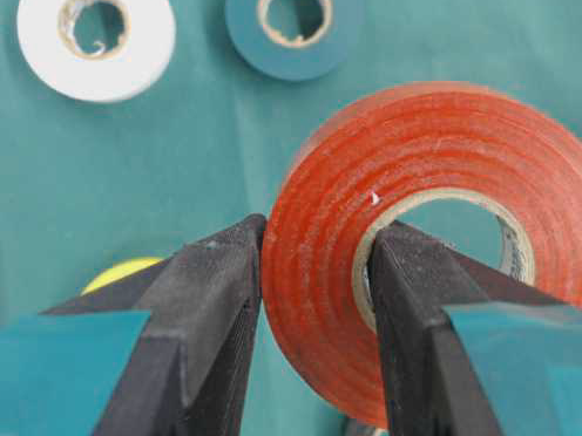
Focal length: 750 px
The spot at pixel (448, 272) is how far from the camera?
It's roughly 4.6 inches from the lens.
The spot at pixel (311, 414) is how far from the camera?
It's roughly 16.7 inches from the lens.
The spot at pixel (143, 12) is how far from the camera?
It's roughly 15.3 inches from the lens.
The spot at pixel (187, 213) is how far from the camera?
It's roughly 16.4 inches from the lens.
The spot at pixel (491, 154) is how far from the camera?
It's roughly 5.6 inches from the lens.
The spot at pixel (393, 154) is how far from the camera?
It's roughly 5.7 inches from the lens.
